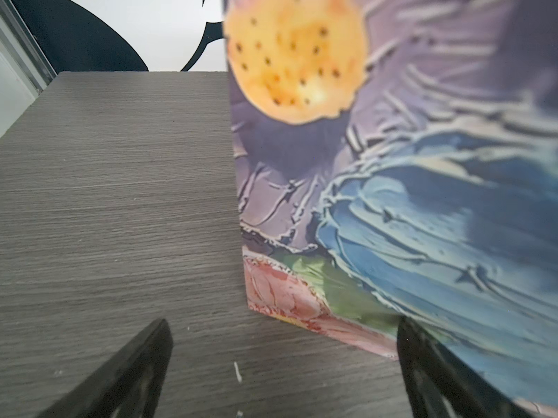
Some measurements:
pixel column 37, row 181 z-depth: 215 millimetres
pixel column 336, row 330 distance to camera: 141 millimetres
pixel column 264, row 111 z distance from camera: 69 millimetres
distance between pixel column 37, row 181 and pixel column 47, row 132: 79 millimetres
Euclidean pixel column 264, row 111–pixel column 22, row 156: 304 millimetres
